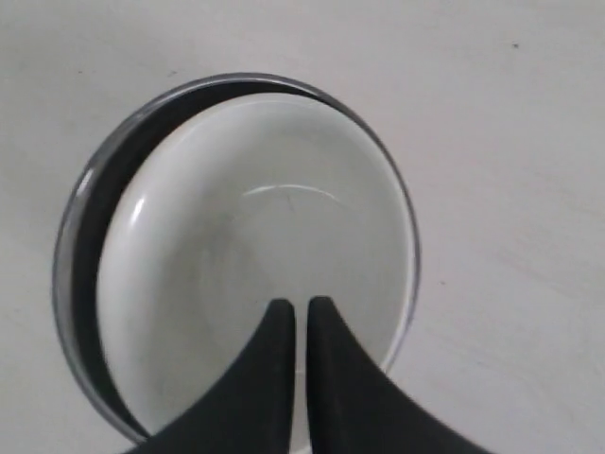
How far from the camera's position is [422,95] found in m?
0.24

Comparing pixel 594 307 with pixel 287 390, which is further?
pixel 594 307

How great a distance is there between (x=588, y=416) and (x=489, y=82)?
15.8cm

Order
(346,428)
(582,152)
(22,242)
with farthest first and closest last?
(22,242)
(582,152)
(346,428)

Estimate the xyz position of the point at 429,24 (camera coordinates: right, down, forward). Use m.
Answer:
(0.068, -0.097, 0.248)

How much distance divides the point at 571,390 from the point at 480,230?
0.255 feet

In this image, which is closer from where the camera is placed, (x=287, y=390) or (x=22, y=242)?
(x=287, y=390)

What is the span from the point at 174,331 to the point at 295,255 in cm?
6.4

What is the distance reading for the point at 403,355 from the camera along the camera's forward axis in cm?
22.3

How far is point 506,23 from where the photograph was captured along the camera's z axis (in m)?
0.24

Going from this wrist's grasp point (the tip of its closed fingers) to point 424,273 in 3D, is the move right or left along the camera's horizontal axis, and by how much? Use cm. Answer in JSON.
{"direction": "right", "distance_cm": 6.0}

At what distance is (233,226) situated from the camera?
0.744ft

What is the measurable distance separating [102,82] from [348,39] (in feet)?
0.51

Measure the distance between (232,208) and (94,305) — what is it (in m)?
0.07

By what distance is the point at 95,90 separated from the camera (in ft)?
0.96

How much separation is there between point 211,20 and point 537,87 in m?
0.18

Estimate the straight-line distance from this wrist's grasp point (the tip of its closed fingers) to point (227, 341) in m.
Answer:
0.11

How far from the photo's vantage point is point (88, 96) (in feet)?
0.96

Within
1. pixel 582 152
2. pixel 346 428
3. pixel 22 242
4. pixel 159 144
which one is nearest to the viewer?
pixel 346 428

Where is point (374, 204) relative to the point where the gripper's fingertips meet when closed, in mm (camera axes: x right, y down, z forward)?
(27, -33, 47)

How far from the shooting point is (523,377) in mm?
209

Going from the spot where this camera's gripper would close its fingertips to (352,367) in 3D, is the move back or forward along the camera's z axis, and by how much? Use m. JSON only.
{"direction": "back", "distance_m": 0.037}

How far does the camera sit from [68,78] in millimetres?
300

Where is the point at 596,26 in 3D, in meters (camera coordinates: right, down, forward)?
(0.142, -0.087, 0.226)

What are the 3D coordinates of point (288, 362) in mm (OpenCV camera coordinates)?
(-2, 28, 86)

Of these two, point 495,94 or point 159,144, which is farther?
point 495,94

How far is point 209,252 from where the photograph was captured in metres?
0.23
